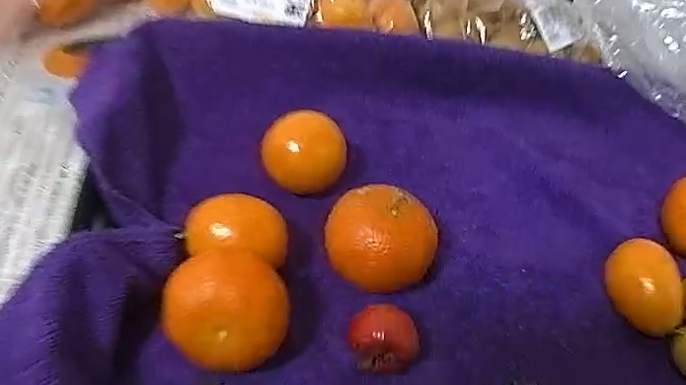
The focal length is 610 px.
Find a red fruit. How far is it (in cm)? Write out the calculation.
Position in the image: (385, 340)
Endpoints: (347, 338), (419, 338)
Span in pixels = 419 - 347 = 72 px
Real span ~ 2.4 cm
Distance from the camera = focal length * real span / span in pixels = 610 * 2.4 / 72 = 20.3 cm
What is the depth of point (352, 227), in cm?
21.5
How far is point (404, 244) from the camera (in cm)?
21.6
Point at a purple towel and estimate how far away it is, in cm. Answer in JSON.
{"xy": [538, 162], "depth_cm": 29.8}
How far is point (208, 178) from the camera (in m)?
0.254
